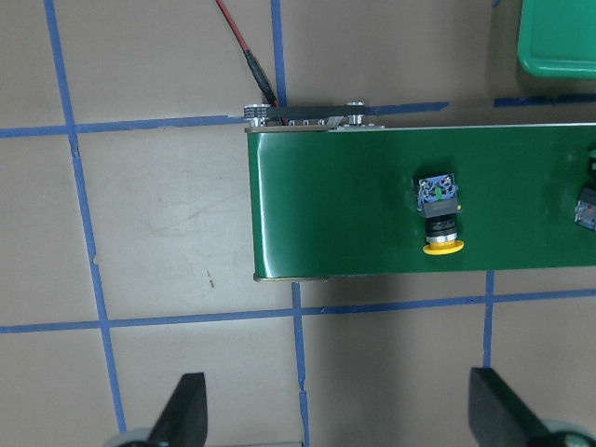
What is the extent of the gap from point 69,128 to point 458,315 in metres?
0.513

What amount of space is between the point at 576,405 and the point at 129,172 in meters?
0.647

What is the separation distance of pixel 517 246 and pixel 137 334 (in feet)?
1.492

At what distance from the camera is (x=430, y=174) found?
0.432 m

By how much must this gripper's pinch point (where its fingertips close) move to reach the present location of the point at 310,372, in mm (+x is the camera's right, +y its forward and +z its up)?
(1, 397, -132)

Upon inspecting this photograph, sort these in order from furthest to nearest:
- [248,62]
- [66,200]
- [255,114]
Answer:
[66,200], [248,62], [255,114]

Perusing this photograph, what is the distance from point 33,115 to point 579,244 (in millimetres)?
606

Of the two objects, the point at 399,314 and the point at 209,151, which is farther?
the point at 399,314

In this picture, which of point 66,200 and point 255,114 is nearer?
point 255,114

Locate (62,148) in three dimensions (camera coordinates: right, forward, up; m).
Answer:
(-0.269, 0.489, 0.087)

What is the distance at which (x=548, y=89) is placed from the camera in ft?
1.590

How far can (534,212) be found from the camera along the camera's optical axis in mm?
442

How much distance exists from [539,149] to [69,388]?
2.041 ft

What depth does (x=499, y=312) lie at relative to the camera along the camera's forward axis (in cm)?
54.3

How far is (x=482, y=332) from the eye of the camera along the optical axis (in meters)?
0.549

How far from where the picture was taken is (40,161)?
49.2cm

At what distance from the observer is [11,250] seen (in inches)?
20.28

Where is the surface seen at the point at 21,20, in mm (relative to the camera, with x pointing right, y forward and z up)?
(-298, 458, 218)

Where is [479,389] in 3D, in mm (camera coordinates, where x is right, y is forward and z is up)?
(56, 136, -52)

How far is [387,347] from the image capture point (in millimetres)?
552

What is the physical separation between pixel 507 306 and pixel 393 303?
0.144m

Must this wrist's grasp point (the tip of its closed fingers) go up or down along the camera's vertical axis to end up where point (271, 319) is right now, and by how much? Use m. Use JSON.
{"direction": "down", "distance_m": 0.061}

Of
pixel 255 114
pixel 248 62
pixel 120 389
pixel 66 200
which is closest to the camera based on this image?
pixel 255 114

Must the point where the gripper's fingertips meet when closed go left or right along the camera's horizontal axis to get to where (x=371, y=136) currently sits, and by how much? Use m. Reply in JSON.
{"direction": "right", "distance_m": 0.057}

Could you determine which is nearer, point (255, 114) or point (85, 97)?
point (255, 114)

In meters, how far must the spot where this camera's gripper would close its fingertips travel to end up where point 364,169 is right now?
0.297

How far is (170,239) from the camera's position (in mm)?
516
